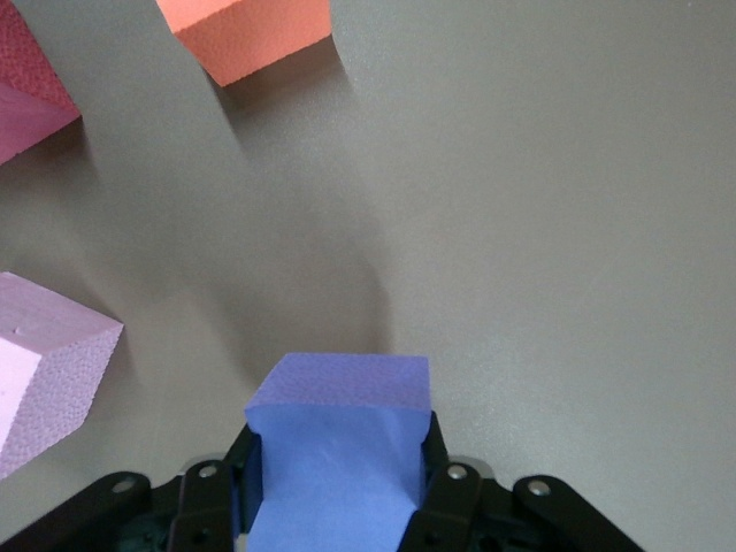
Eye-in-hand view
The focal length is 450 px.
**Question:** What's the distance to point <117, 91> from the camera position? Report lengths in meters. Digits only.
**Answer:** 0.213

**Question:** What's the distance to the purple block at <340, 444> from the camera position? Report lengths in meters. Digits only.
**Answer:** 0.132

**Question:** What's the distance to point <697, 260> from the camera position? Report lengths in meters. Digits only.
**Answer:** 0.229

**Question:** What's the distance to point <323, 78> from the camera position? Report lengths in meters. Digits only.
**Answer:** 0.215

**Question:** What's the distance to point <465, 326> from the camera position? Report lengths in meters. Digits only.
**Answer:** 0.230

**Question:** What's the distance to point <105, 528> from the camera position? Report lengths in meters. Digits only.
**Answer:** 0.096

